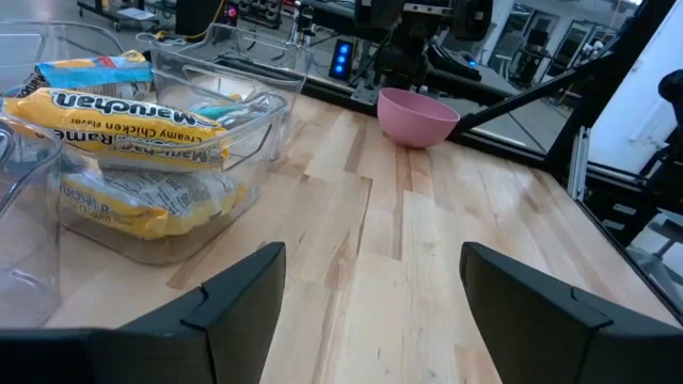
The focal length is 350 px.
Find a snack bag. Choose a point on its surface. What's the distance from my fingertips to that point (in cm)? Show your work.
Where the fingertips would meet: pixel (376, 255), depth ~ 11.0 cm
Snack bag: pixel (117, 128), depth ~ 21.8 cm
Ahead = object depth - fingertip depth = 21.8 - 11.0 = 10.8 cm
Right of the fingertips ~ -15.4 cm
Down from the fingertips ~ -6.2 cm
Distance = sqrt(ahead**2 + right**2 + down**2) = sqrt(10.8**2 + (-15.4)**2 + (-6.2)**2) = 19.8 cm
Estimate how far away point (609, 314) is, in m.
0.063
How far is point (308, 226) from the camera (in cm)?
34.4
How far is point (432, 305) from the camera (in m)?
0.295
